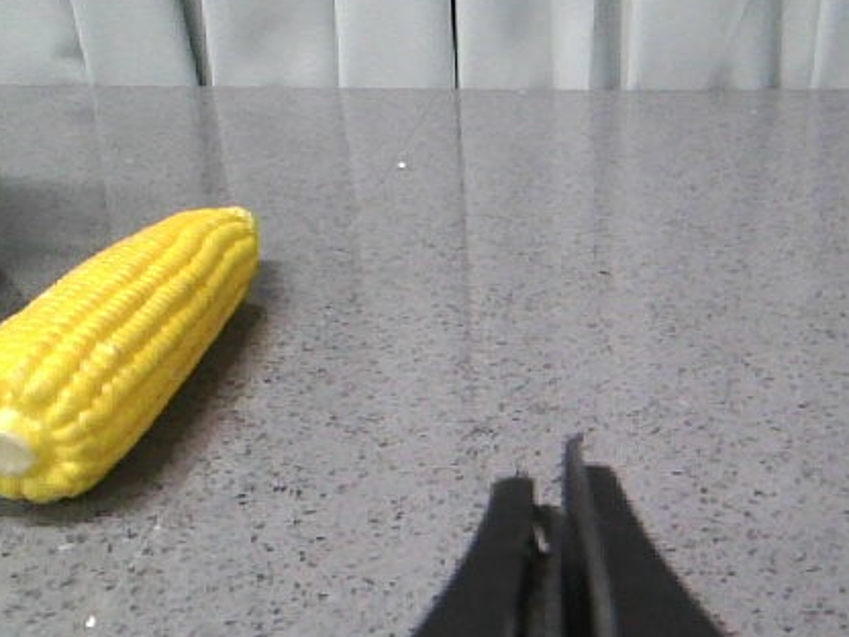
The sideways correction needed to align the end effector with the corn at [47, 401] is 13.2 centimeters to the left.
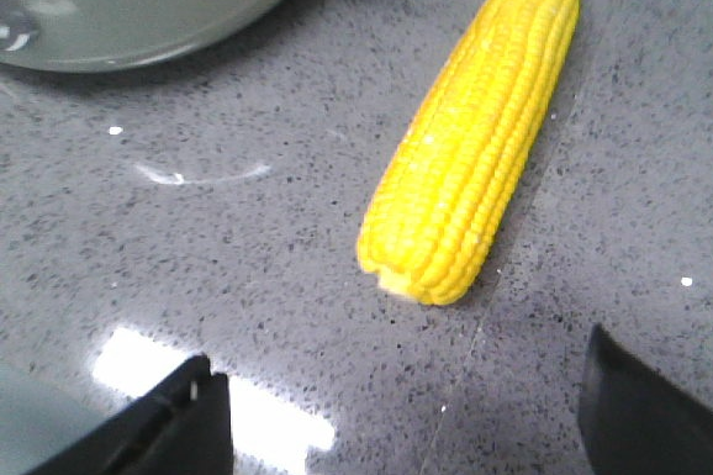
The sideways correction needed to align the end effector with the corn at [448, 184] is 1.8 centimeters to the right.
